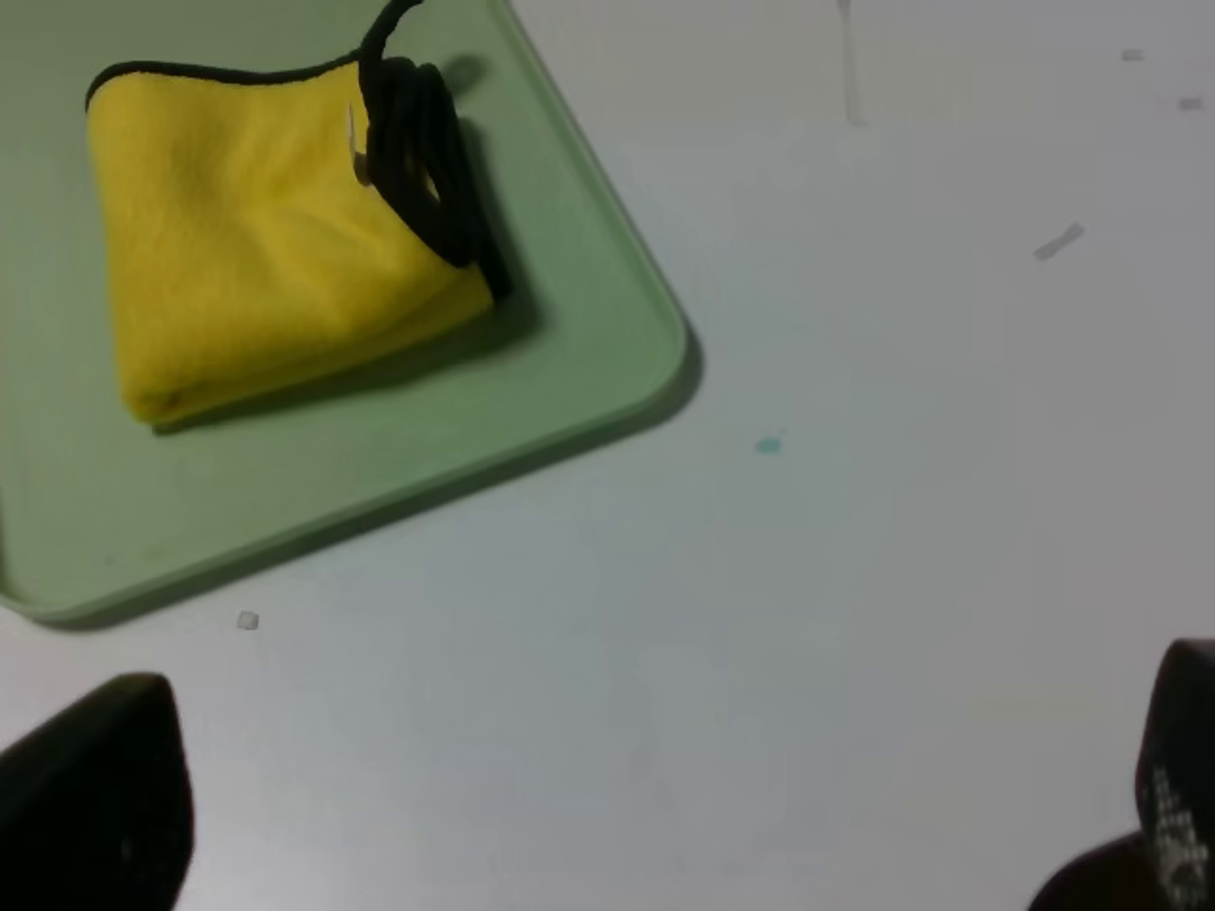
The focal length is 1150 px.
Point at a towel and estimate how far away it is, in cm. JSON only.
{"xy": [264, 236], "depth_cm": 44.1}
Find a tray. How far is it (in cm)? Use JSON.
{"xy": [568, 285], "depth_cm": 47.0}
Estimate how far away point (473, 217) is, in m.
0.444
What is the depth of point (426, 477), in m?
0.425
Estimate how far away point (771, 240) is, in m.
0.475
